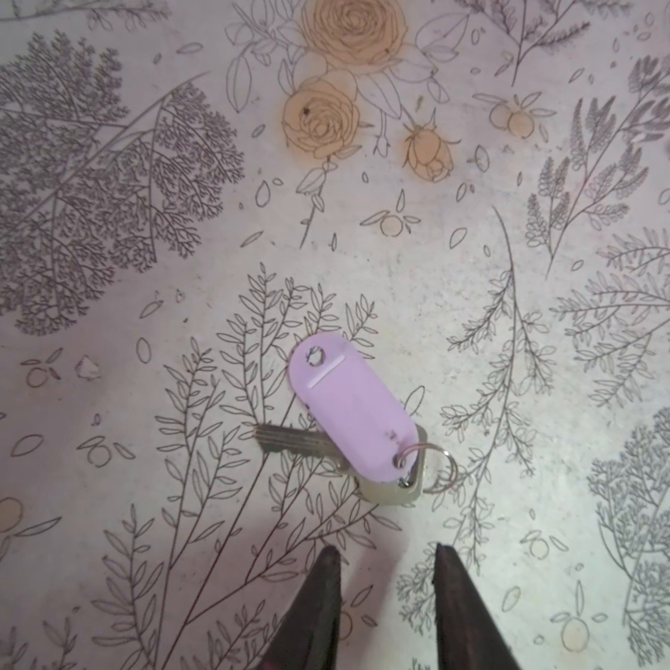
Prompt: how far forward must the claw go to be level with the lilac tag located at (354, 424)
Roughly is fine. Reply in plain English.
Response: In the gripper's forward direction, the gap from the tips to the lilac tag located at (354, 424) measures 3 cm.

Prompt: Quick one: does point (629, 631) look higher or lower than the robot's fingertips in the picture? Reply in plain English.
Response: Point (629, 631) is lower in the picture.

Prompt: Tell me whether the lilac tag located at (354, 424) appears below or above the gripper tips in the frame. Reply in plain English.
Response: The lilac tag located at (354, 424) appears above the gripper tips in the frame.

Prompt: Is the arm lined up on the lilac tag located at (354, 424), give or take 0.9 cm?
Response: Nope

